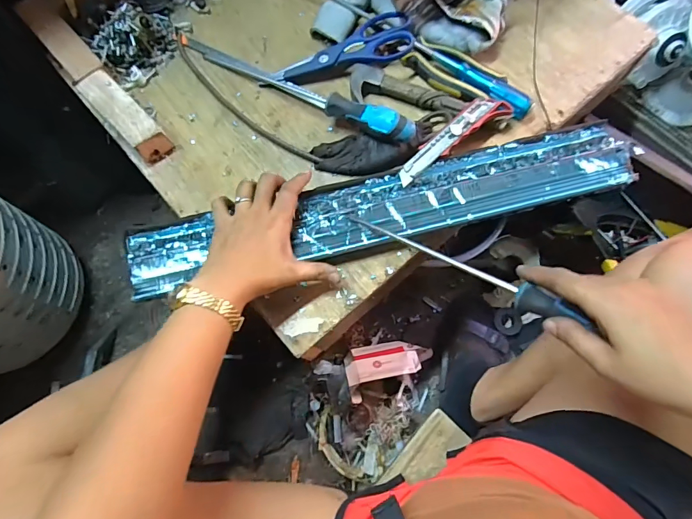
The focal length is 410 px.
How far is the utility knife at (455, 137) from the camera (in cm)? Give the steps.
Edge pixels: (398, 176), (507, 103)
Physical size across the line of sight ≈ 15.3 cm
Size in the image = sqrt((507 - 398)^2 + (176 - 103)^2) = 131 px
Distance = focal length * physical size / size in the image = 410 * 15.3 / 131 = 47.9 cm
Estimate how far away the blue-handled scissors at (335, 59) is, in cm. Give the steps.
Edge pixels: (281, 80), (408, 17)
Physical size across the line of sight ≈ 17.8 cm
Size in the image = sqrt((408 - 281)^2 + (80 - 17)^2) = 142 px
Distance = focal length * physical size / size in the image = 410 * 17.8 / 142 = 51.4 cm
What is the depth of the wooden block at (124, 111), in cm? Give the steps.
Edge pixels: (84, 78), (165, 158)
Physical size across the line of sight ≈ 13.9 cm
Size in the image = sqrt((165 - 84)^2 + (158 - 78)^2) = 114 px
Distance = focal length * physical size / size in the image = 410 * 13.9 / 114 = 50.0 cm
